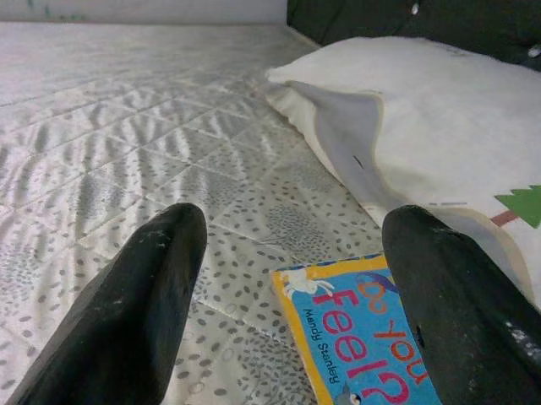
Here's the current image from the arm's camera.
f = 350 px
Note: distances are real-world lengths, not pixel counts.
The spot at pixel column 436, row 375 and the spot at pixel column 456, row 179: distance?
Straight line: 0.29 m.
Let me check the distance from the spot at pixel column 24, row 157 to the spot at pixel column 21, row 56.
Estimated: 0.49 m.
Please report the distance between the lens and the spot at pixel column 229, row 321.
About 0.31 m from the camera.
